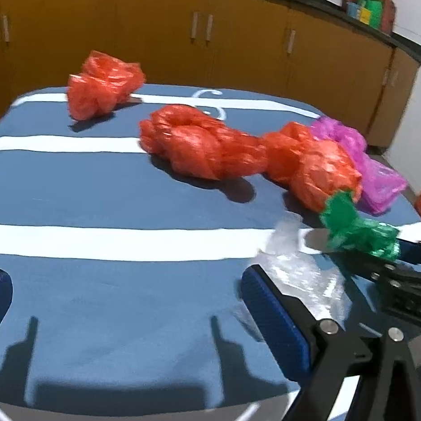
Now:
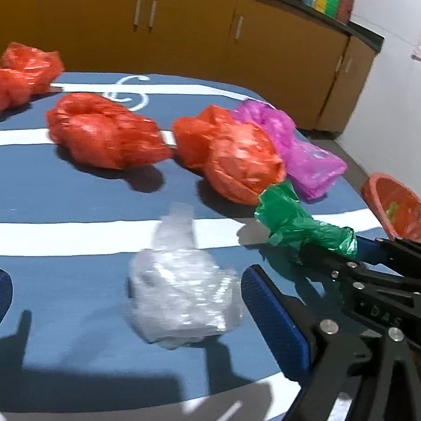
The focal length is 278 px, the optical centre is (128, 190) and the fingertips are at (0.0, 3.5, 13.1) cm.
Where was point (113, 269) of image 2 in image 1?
[220, 273]
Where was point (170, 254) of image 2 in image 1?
[282, 257]
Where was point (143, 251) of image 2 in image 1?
[260, 254]
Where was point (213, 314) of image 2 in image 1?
[324, 308]
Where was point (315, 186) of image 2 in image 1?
[381, 201]
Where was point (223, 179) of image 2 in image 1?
[312, 191]
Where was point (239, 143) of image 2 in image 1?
[327, 157]
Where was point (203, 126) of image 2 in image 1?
[288, 141]
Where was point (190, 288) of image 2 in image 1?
[303, 286]
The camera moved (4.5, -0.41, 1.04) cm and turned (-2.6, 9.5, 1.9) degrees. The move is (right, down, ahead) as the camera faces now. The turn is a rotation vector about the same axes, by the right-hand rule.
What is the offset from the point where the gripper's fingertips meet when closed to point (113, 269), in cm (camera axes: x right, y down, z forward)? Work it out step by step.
In image 1: (220, 273)
Lens distortion: too large to triangulate
Depth: about 17.5 cm
Right of the camera = (x - centre x) * depth / focal length = (113 - 128) * 17.5 / 278 = -0.9 cm
Down from the camera = (y - centre y) * depth / focal length = (269 - 190) * 17.5 / 278 = 5.0 cm
Offset = (right, down, depth) - fingertips = (-0.9, 5.0, 17.5) - (0.0, 3.5, 13.1) = (-0.9, 1.5, 4.4) cm
Between the fingers? no
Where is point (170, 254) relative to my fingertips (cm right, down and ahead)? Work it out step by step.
In image 1: (282, 257)
Lens distortion: too large to triangulate
Depth: about 14.4 cm
Right of the camera = (x - centre x) * depth / focal length = (170 - 128) * 14.4 / 278 = 2.2 cm
Down from the camera = (y - centre y) * depth / focal length = (254 - 190) * 14.4 / 278 = 3.3 cm
Offset = (right, down, depth) - fingertips = (2.2, 3.3, 14.4) - (0.0, 3.5, 13.1) = (2.2, -0.2, 1.3) cm
Between the fingers? maybe
